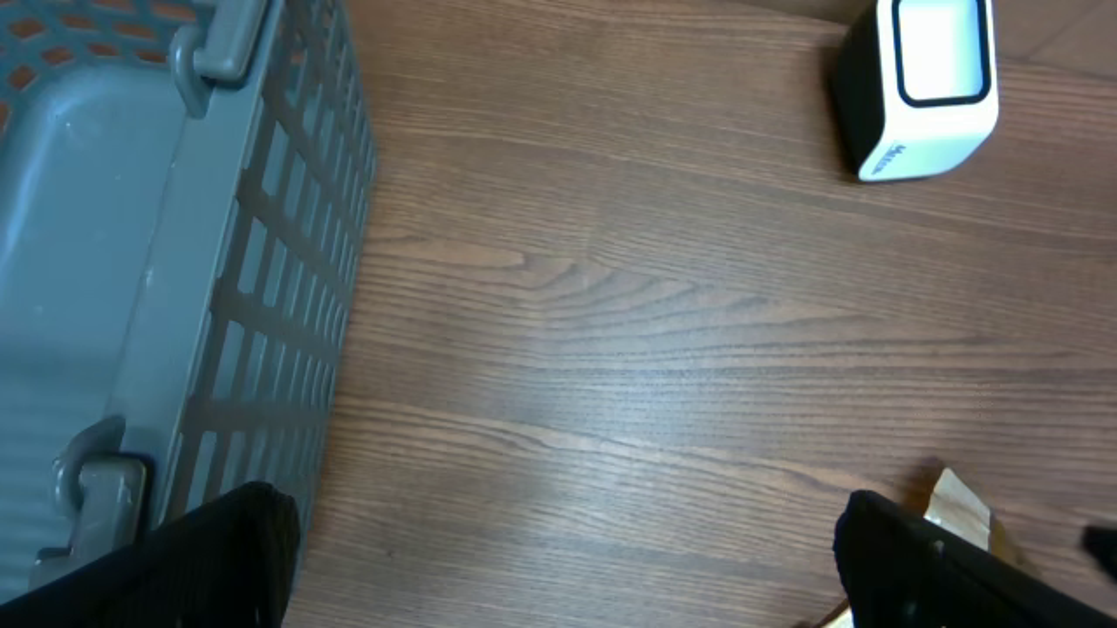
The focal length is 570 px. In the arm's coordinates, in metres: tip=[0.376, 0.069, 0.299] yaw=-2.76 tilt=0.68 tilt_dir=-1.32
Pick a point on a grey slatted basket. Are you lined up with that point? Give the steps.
Grey slatted basket: pixel (187, 173)
Spot straight below the gripper: (513, 457)
Gap right in the image ≈ -0.099 m
Gap up in the image ≈ 0.084 m
Image right, in the arm's axes = (cos(yaw), sin(yaw)) = (cos(-2.76), sin(-2.76)) = (-0.928, -0.372)
Image up, in the arm's axes = (-sin(yaw), cos(yaw)) = (0.372, -0.928)
Move = gap right * image right + gap up * image up = -0.099 * (-0.928, -0.372) + 0.084 * (0.372, -0.928) = (0.123, -0.041) m
Target = tip + move = (0.376, 0.069) + (0.123, -0.041) = (0.499, 0.028) m
Distance to move = sqrt(0.123^2 + (-0.041)^2) = 0.130 m
Lined up (within 0.02 m)? 0.130 >= 0.02, so no
